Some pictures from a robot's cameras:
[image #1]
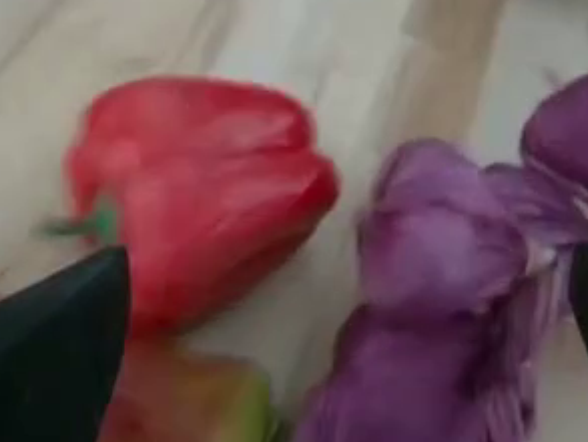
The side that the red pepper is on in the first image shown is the left.
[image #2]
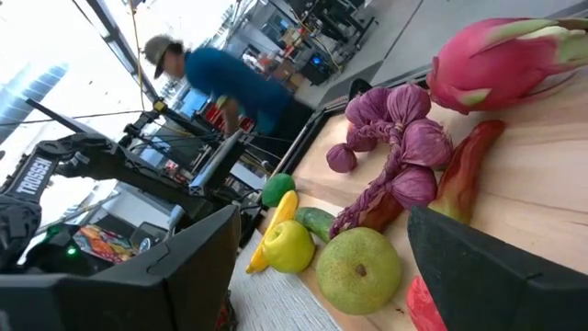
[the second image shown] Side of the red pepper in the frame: right.
